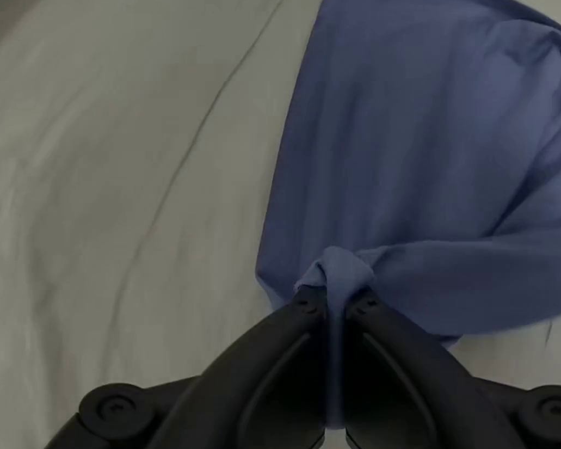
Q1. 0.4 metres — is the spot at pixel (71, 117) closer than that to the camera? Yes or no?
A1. Yes

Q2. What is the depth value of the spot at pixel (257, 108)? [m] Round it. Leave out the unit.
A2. 0.18

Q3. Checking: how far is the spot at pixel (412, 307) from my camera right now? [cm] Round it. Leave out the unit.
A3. 13

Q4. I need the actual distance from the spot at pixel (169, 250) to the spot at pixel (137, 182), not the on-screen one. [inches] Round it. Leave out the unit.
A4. 2

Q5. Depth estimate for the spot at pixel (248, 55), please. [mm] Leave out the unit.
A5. 200

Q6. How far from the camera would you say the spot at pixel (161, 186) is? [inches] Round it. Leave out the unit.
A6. 6

